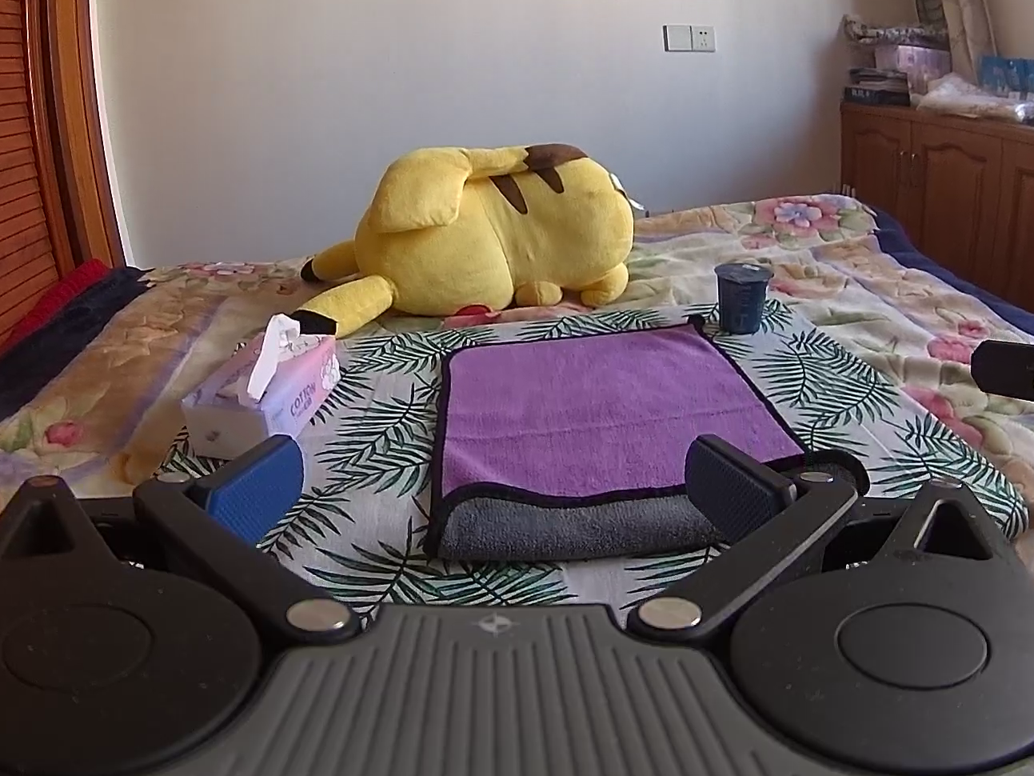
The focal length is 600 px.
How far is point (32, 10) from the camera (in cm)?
62.2
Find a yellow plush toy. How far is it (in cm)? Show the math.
Pixel: (459, 230)
Edges: (451, 148), (469, 306)
Size in pixels = sqrt((469 - 451)^2 + (306 - 148)^2) = 159 px
Actual size ≈ 20.9 cm
Distance = focal length * actual size / size in pixels = 600 * 20.9 / 159 = 78.9 cm
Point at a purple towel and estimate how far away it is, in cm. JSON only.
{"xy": [561, 442], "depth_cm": 44.6}
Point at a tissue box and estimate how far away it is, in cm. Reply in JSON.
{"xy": [223, 421], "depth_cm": 43.1}
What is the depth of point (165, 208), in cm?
169.0
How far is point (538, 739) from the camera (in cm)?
4.2
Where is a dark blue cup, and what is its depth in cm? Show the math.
Pixel: (743, 284)
Edges: (743, 263), (743, 334)
Size in pixels = 334 - 263 = 71 px
Actual size ≈ 7.7 cm
Distance = focal length * actual size / size in pixels = 600 * 7.7 / 71 = 65.1 cm
